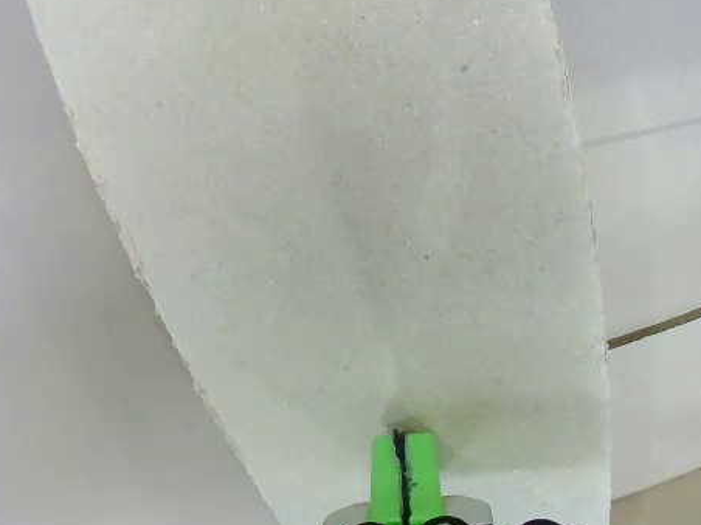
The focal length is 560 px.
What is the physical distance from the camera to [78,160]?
0.218m

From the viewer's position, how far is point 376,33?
10.6cm

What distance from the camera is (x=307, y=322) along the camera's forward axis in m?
0.137

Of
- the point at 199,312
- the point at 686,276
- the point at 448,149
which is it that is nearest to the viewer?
the point at 448,149

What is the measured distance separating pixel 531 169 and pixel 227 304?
0.079 metres

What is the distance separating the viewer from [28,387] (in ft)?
0.877

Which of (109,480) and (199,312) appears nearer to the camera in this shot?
(199,312)

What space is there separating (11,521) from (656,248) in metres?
0.435

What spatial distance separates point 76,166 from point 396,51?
168 mm

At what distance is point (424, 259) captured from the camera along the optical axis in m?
0.126

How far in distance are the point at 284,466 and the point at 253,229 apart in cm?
7.5

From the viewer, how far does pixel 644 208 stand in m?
0.221

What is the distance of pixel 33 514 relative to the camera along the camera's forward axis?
1.025 feet

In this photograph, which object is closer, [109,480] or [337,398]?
[337,398]

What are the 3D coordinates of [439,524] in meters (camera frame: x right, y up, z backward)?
(0.017, -0.050, -0.099)

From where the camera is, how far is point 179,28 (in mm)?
110

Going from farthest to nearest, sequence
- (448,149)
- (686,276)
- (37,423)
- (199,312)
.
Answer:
(37,423) → (686,276) → (199,312) → (448,149)

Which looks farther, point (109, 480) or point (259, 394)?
point (109, 480)

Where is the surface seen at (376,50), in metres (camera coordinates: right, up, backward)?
(0.005, 0.043, -0.108)

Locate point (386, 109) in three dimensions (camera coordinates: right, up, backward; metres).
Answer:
(0.007, 0.032, -0.113)

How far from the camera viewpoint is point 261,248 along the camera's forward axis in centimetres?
13.0

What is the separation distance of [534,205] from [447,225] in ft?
0.064
